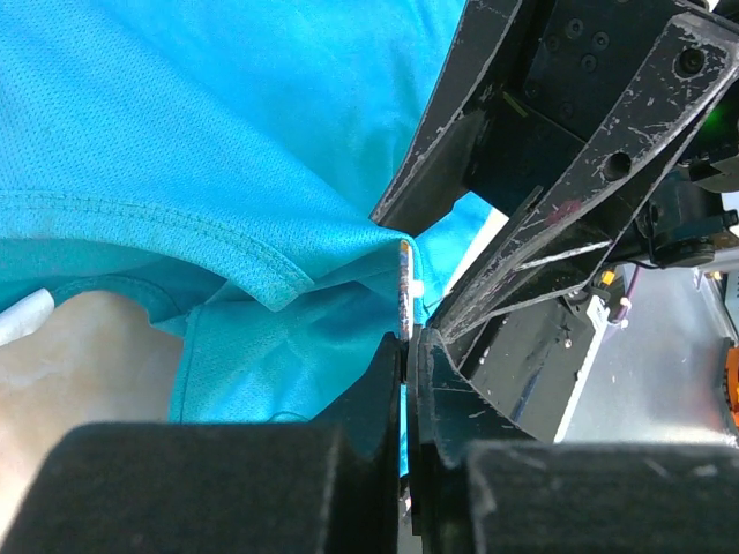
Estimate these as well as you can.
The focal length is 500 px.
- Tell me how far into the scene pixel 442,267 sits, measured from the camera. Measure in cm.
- 35.3 centimetres.
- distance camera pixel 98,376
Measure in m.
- 0.227 metres.
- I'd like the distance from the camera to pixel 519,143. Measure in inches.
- 7.6 inches.
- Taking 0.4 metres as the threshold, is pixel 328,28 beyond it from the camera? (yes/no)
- No.
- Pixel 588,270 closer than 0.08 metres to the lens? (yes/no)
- No.
